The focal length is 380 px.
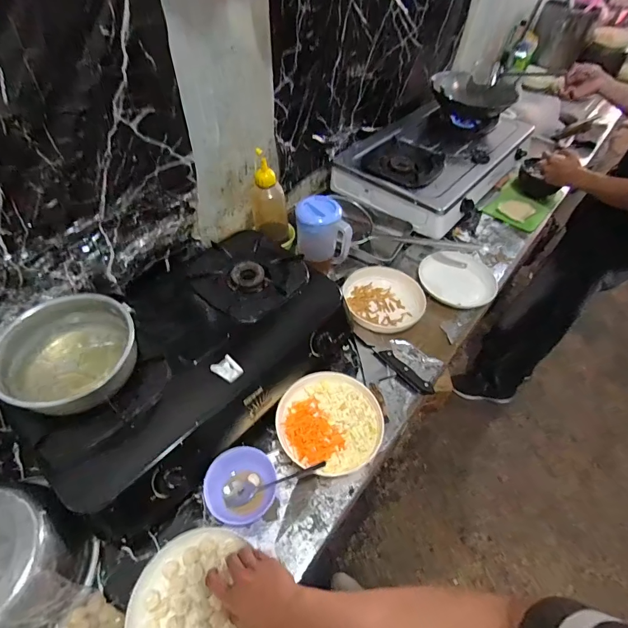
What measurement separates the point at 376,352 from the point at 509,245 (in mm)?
606

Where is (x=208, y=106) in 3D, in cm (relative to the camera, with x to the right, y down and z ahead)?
(-20.8, -41.1, 74.1)

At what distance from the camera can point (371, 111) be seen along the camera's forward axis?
1.226 meters

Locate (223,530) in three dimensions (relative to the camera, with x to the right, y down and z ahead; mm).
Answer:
(-142, 342, 591)

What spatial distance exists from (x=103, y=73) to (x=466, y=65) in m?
1.518

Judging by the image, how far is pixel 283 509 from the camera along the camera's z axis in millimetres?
616

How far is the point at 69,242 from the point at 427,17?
1.291 metres

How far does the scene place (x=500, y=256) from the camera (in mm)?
1074

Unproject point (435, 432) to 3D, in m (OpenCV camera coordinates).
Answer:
(0.513, 0.501, 1.589)

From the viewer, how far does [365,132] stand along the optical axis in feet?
3.993

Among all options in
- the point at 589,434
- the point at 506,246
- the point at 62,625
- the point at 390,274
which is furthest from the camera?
the point at 589,434

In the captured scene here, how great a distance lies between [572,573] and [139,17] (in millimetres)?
1930

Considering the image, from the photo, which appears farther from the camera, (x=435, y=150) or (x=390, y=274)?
(x=435, y=150)

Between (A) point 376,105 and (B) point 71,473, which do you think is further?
(A) point 376,105

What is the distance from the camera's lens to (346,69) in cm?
103.5

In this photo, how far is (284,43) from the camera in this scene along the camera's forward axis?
0.814 meters

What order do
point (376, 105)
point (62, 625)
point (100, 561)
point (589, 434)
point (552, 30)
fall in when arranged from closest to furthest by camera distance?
1. point (62, 625)
2. point (100, 561)
3. point (376, 105)
4. point (589, 434)
5. point (552, 30)

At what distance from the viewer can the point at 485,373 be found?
5.260 ft

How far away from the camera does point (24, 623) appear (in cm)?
47.1

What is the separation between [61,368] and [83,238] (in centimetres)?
22.7

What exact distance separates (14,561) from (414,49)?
1.581 metres

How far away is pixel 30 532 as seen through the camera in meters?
0.499

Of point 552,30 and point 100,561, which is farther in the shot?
point 552,30
